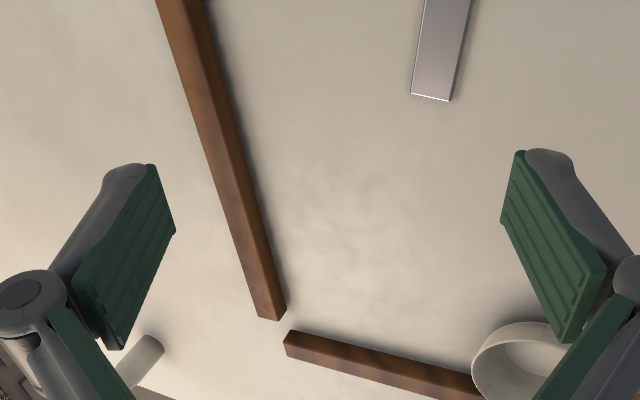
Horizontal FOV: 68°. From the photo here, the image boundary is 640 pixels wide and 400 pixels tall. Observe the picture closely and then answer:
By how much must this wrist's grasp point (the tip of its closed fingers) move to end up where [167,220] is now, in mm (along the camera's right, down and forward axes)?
(-48, 9, 3)

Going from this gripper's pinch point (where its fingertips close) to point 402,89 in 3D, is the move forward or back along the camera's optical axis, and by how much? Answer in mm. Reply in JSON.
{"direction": "forward", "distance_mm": 208}

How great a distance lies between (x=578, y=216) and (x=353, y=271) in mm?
376

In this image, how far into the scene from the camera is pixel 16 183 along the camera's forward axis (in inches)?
26.05

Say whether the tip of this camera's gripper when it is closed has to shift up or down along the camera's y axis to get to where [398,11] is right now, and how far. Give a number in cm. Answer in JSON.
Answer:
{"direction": "up", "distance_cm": 12.2}

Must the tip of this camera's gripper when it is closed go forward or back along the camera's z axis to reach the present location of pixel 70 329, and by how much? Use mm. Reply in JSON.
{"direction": "back", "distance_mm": 49}

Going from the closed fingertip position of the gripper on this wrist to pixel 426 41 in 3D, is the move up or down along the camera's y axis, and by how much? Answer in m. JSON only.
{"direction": "up", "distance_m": 0.101}

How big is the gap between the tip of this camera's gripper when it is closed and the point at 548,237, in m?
0.057

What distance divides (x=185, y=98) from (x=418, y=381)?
1.188ft

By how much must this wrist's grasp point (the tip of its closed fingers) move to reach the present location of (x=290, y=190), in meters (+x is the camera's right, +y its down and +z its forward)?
(-0.032, -0.006, 0.310)

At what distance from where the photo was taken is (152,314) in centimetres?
70.6

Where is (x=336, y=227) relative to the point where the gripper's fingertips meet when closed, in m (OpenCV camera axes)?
(0.012, 0.029, 0.312)

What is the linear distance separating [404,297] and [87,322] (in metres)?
0.382

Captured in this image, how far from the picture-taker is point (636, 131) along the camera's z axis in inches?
11.58

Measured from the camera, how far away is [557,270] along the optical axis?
103 mm

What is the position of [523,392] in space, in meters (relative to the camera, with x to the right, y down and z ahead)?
(0.190, 0.180, 0.446)

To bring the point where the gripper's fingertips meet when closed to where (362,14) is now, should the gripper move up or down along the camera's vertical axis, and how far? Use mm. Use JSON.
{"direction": "up", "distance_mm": 124}

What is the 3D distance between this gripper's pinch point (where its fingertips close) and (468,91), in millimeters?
224

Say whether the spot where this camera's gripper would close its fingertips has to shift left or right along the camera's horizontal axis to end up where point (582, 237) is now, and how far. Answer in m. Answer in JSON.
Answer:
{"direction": "right", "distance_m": 0.050}

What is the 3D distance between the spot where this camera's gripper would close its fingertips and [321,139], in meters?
0.267
